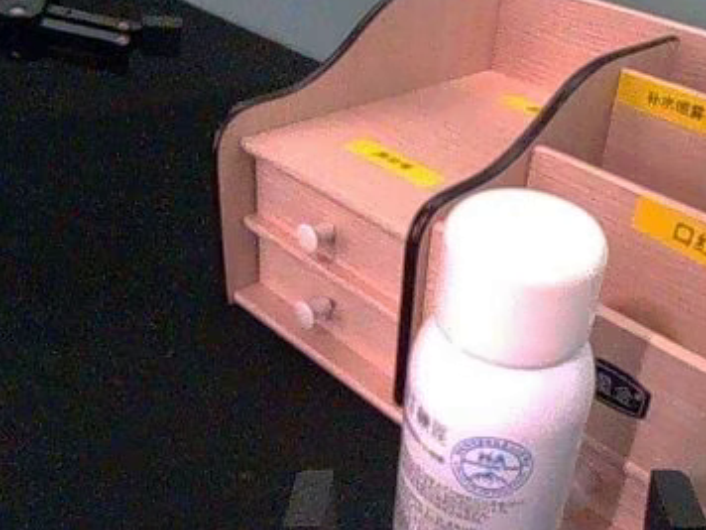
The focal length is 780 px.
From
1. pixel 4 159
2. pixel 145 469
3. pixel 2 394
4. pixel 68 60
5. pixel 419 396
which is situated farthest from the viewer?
pixel 4 159

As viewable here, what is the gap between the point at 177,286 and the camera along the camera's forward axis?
1.292ft

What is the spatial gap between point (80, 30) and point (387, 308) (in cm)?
18.6

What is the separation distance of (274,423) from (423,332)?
0.151 meters

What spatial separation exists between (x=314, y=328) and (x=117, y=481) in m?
0.104

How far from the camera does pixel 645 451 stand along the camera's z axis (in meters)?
0.235

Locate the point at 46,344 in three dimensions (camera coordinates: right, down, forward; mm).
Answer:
(-130, 34, 355)

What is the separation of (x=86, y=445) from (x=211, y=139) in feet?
0.920

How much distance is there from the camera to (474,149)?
0.345m

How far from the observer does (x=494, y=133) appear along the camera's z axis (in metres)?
0.362

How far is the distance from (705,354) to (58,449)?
23.9cm

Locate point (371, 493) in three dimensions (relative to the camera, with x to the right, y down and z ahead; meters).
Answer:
(0.008, 0.083, 0.288)

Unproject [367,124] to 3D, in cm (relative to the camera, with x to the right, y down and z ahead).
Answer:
(0.8, -6.5, 36.3)

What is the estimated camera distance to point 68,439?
0.308m

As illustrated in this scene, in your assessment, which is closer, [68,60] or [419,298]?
[419,298]

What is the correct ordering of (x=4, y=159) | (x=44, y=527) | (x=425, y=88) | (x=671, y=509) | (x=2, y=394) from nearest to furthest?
(x=671, y=509), (x=44, y=527), (x=2, y=394), (x=425, y=88), (x=4, y=159)

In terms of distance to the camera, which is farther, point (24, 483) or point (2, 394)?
point (2, 394)

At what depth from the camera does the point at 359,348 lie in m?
0.340

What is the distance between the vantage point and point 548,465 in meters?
0.173

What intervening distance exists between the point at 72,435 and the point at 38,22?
0.178 metres

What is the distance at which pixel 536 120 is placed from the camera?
302 millimetres

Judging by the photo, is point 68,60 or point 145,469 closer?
point 145,469

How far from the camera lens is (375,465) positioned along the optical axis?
0.299m
